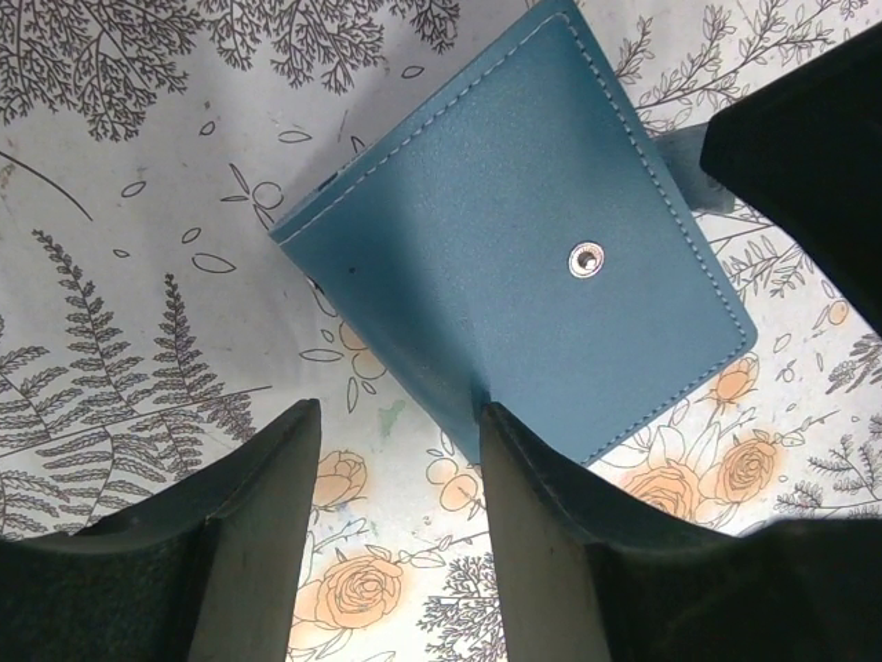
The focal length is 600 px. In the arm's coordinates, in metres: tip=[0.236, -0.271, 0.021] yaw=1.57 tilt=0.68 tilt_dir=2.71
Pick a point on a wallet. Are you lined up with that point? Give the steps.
Wallet: at (498, 244)
Going straight down, the gripper lands at: (383, 390)
Error right in the picture ≈ 0.019 m
Error up in the picture ≈ 0.042 m
Picture right, in the arm's axes = (cos(yaw), sin(yaw)) = (cos(1.57), sin(1.57)) = (0.001, 1.000)
Picture up, in the arm's axes = (-sin(yaw), cos(yaw)) = (-1.000, 0.001)
Move = error right × picture right + error up × picture up = 0.019 × (0.001, 1.000) + 0.042 × (-1.000, 0.001) = (-0.042, 0.019) m
New position = tip + move = (0.236, -0.271) + (-0.042, 0.019) = (0.194, -0.252) m
Distance to move = √((-0.042)² + 0.019²) = 0.046 m
Lined up (within 0.02 m)? 0.046 ≥ 0.02, so no
